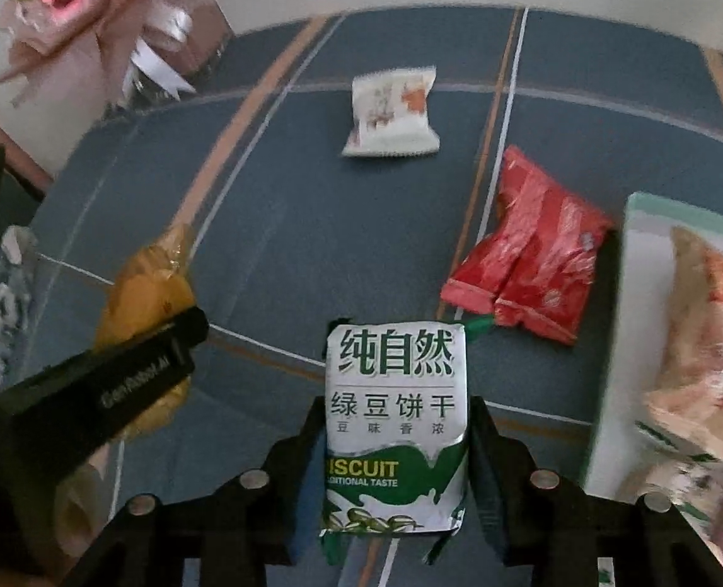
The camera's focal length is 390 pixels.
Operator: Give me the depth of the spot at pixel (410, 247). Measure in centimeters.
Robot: 21.5
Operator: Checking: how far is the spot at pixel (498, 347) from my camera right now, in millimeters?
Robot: 179
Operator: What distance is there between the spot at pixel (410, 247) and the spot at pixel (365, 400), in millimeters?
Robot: 129
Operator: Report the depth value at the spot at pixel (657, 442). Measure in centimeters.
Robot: 12.5
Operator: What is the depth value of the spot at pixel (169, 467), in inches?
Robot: 8.1
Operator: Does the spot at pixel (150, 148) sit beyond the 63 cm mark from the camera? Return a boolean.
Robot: False
